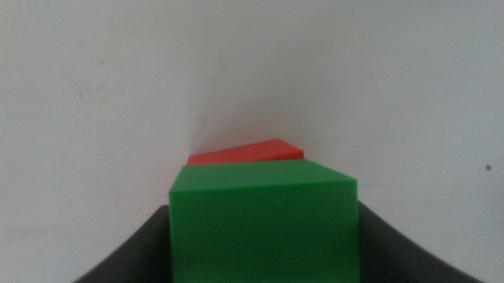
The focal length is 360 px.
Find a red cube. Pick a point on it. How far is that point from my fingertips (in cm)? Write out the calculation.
Where the fingertips would meet: pixel (263, 234), depth ≈ 11.9 cm
Red cube: pixel (248, 152), depth ≈ 18.3 cm
Forward = object depth - fingertip depth = 18.3 - 11.9 = 6.4 cm
Right of the fingertips ≈ -0.6 cm
Down from the fingertips ≈ -2.6 cm
Straight-line distance = √(forward² + right² + down²) = √(6.4² + (-0.6)² + (-2.6)²) = 6.9 cm
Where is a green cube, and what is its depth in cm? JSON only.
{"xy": [264, 228], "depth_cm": 9.4}
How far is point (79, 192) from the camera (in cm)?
17.4
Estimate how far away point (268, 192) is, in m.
0.095
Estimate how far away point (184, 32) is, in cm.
17.7
